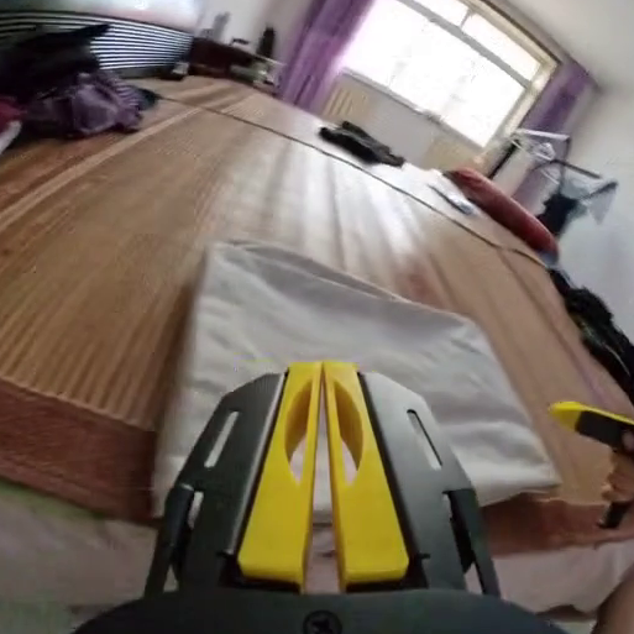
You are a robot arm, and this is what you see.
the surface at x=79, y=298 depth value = 0.298 meters
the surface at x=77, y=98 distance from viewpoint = 0.534 meters
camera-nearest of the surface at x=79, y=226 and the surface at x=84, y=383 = the surface at x=84, y=383
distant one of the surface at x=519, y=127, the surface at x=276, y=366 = the surface at x=519, y=127
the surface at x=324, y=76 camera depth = 3.801 meters
